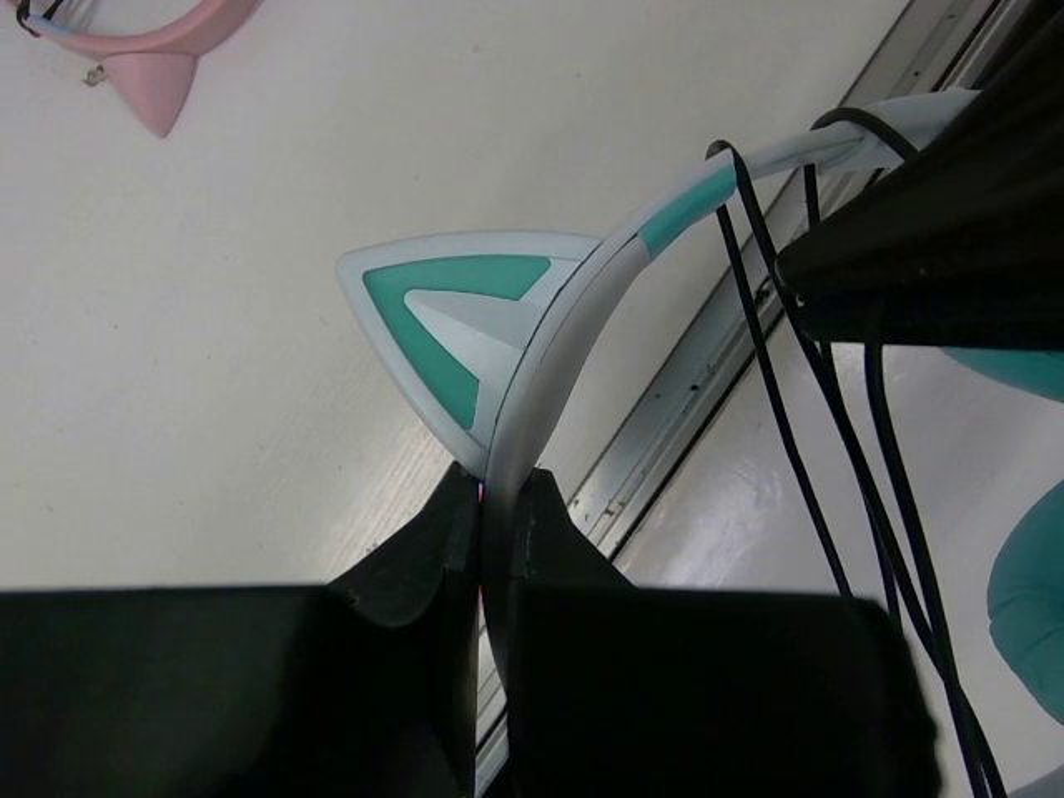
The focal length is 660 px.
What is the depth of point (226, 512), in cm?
40.7
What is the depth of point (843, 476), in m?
0.380
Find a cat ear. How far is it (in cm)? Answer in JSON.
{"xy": [153, 82], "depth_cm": 38.0}
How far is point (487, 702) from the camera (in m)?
0.101
